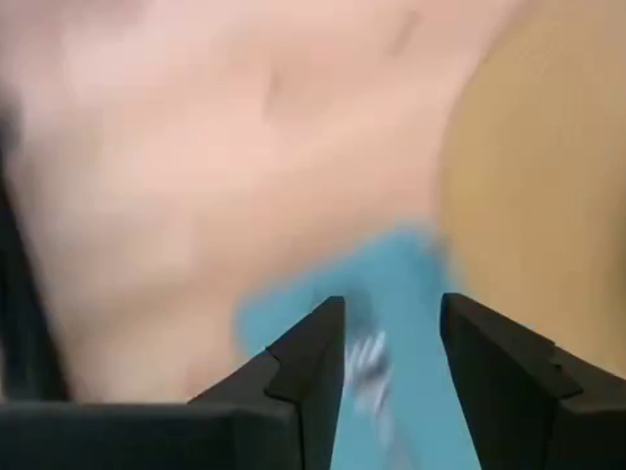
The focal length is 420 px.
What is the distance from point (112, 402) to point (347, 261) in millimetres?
156

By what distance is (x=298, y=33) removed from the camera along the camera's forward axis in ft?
0.879

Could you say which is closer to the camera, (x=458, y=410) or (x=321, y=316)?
(x=321, y=316)

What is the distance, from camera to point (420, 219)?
243mm

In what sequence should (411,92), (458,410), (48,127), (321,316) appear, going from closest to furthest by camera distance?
(321,316) → (458,410) → (411,92) → (48,127)

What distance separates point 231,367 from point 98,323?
0.085m

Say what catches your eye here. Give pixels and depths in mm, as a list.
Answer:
- metal fork [367, 372]: 236 mm

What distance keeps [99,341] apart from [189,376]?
2.32 inches

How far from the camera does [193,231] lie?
26.3 centimetres

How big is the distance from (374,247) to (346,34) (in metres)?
0.135

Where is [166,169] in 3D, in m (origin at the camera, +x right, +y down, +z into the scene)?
(-0.089, -0.040, 0.270)

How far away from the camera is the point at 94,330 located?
0.869 ft

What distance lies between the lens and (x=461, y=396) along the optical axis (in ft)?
0.291

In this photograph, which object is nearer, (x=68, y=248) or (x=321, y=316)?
(x=321, y=316)

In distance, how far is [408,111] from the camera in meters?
0.252

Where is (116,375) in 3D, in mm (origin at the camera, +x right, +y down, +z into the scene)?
(-114, 83, 260)

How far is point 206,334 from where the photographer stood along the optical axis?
0.255 metres

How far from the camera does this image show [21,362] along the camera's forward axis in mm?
256
